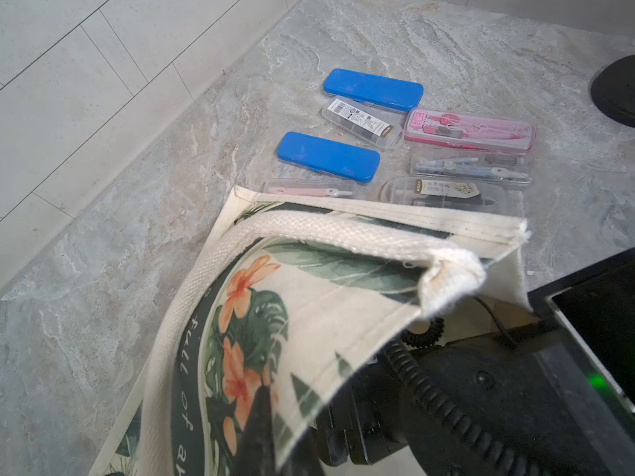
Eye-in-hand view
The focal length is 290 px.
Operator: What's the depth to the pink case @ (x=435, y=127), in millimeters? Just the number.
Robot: 416
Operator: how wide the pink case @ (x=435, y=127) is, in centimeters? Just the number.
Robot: 4.8
